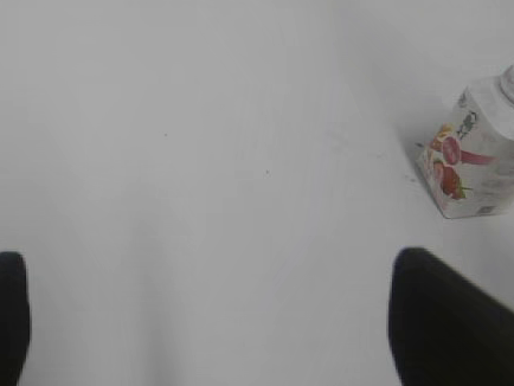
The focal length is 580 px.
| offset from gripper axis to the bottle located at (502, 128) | right by 0.170 m; down by 0.048 m |
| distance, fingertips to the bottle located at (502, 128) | 0.276 m |
